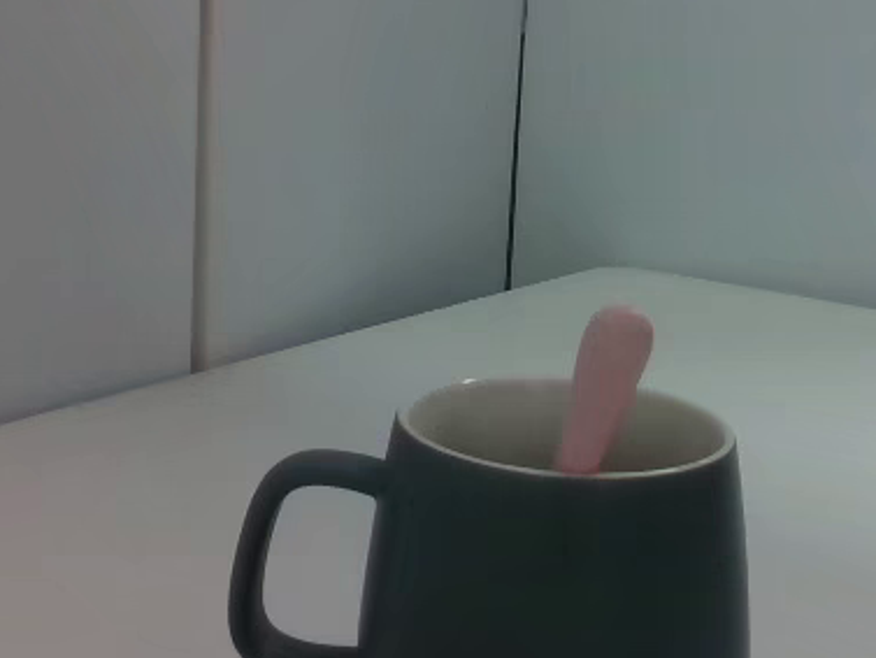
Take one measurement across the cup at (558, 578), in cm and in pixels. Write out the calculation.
True span ~ 12.0 cm
Opposite edges: (233, 578), (744, 578)
Span in pixels = 744 - 233 = 511 px
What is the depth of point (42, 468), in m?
0.547
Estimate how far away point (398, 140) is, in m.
0.813
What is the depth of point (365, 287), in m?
0.804
